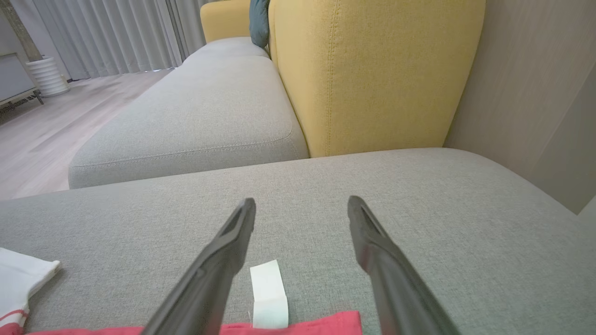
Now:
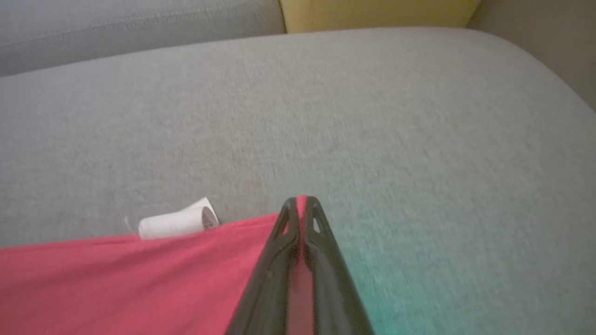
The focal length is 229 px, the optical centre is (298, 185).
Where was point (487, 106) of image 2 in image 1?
[457, 199]
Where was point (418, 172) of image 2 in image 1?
[412, 243]
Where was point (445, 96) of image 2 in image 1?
[425, 194]
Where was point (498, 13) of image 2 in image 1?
[464, 135]
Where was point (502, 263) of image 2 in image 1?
[482, 302]
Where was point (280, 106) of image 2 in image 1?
[315, 203]
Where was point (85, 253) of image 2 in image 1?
hidden
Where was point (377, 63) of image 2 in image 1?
[376, 175]
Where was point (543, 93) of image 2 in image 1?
[501, 188]
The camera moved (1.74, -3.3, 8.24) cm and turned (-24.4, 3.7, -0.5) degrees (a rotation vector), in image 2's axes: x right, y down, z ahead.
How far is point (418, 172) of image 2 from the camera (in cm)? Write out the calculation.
Same point in image 1: (412, 243)
Lens distortion: small
With the camera's turn undone = (412, 243) rotated by (24.4, -3.7, 0.5) degrees = (392, 144)
Disparity in y = 144 - 172 = -28 px
Pixels from centre = 144 - 185 = -41 px
Depth = (focal length * move down - pixels from centre * move ahead) / disparity = (229 * (-3.3) - (-41) * 8.24) / (-28) = (-755.7 - (-337.84)) / (-28) = -417.86 / (-28) = 14.9 cm
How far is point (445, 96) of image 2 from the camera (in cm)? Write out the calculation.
Same point in image 1: (425, 194)
Lens distortion: small
With the camera's turn undone = (425, 194) rotated by (24.4, -3.7, 0.5) degrees = (415, 94)
Disparity in x = 415 - 445 = -30 px
Pixels from centre = 415 - 298 = 117 px
Depth = (focal length * move right - pixels from centre * move ahead) / disparity = (229 * 1.74 - 117 * 8.24) / (-30) = (398.46 - 964.08) / (-30) = -565.62 / (-30) = 18.9 cm
